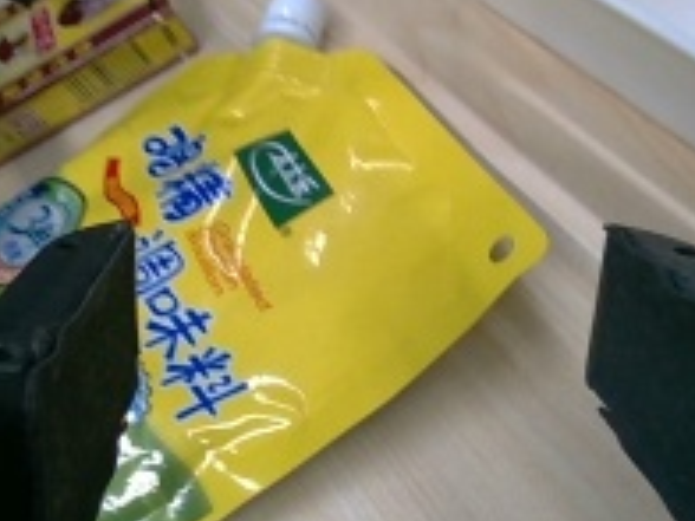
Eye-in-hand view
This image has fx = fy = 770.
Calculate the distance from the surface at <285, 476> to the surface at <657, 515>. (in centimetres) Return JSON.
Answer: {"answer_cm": 8.2}
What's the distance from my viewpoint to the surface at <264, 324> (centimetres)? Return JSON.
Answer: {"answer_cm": 20.3}
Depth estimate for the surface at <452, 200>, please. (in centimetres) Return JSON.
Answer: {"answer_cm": 20.1}
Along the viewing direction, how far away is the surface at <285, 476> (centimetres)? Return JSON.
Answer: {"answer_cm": 18.6}
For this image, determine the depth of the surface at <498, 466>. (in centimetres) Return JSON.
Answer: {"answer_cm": 18.5}
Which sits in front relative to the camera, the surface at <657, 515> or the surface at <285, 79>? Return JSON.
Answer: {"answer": "surface at <657, 515>"}
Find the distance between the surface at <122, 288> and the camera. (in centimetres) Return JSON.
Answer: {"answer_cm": 9.1}
